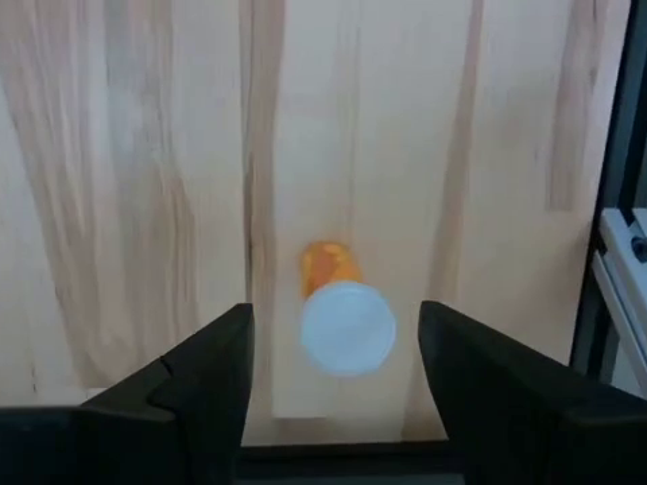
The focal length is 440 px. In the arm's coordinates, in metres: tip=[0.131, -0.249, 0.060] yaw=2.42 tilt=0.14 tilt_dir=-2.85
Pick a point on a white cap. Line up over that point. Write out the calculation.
White cap: at (348, 317)
Spot straight below the gripper: (331, 307)
Gap right in the picture ≈ 0.005 m
Gap up in the picture ≈ -0.003 m
Picture right, in the arm's axes = (cos(yaw), sin(yaw)) = (cos(2.42), sin(2.42)) = (-0.751, 0.661)
Picture up, in the arm's axes = (-sin(yaw), cos(yaw)) = (-0.661, -0.751)
Move = gap right * picture right + gap up * picture up = 0.005 * (-0.751, 0.661) + (-0.003) * (-0.661, -0.751) = (-0.002, 0.006) m
New position = tip + move = (0.131, -0.249) + (-0.002, 0.006) = (0.129, -0.243) m
Length of the move = sqrt((-0.002)^2 + 0.006^2) = 0.006 m
Lined up before moving (within 0.02 m)? 0.006 < 0.02, so yes
